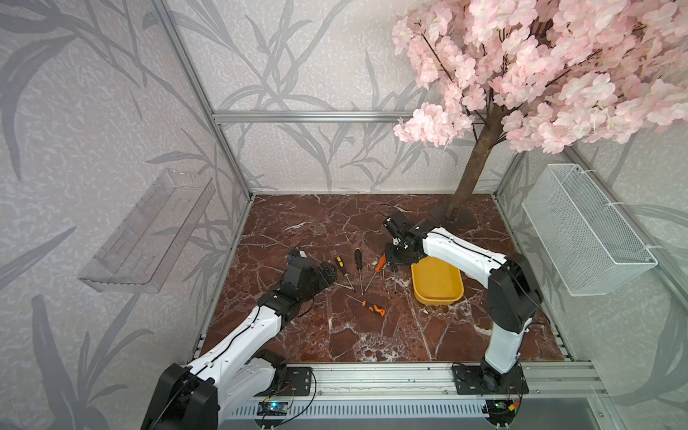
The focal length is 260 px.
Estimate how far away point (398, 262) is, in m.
0.80
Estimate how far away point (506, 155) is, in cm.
112.4
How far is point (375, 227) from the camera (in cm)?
111.4
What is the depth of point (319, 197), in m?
1.22
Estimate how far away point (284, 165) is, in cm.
114.9
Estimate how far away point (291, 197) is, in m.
1.22
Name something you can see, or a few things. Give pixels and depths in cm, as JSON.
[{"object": "black yellow handle screwdriver", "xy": [339, 259], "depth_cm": 98.4}, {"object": "orange black stubby screwdriver", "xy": [381, 312], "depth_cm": 85.8}]
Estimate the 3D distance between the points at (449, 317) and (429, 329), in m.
0.08
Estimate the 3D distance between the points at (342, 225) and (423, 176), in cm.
44.0
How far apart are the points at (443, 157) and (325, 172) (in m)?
0.52
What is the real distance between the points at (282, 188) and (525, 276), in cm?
105.4
